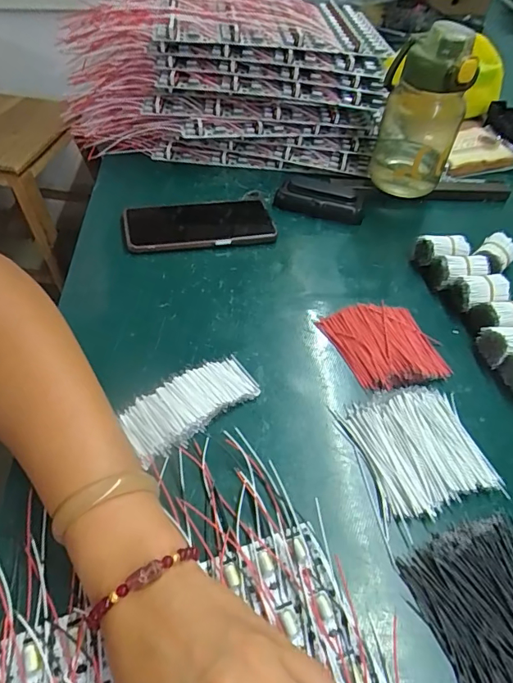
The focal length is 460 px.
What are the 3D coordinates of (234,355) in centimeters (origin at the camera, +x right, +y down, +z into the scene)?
(-1.9, 1.2, 39.9)

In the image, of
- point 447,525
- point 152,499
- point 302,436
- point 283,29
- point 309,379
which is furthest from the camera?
point 283,29

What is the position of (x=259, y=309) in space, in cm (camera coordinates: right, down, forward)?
(0.3, -3.1, 44.1)

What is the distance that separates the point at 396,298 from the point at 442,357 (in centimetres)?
8.4

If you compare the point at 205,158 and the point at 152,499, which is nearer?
the point at 152,499

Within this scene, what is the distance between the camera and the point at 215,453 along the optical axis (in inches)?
13.08

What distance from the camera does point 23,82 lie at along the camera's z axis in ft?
3.844

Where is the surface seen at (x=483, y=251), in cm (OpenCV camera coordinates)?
(23.3, -9.3, 47.0)

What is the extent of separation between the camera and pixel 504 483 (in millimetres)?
333

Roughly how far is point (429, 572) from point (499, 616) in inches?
1.67

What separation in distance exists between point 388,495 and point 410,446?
0.135ft

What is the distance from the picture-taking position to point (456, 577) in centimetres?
28.4

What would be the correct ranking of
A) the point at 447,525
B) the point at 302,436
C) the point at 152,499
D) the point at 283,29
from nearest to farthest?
the point at 152,499 → the point at 447,525 → the point at 302,436 → the point at 283,29

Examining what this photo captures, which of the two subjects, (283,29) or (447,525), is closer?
(447,525)

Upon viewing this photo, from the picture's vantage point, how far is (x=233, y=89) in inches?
21.96

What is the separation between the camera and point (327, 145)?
59.8 cm

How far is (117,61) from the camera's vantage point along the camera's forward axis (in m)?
0.581

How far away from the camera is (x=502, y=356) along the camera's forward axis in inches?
15.53

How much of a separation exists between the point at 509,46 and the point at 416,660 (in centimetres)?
117.9

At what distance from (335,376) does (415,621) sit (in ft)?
0.601

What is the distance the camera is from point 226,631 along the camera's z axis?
208mm

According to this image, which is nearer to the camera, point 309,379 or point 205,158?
point 309,379

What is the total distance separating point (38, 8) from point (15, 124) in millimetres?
261
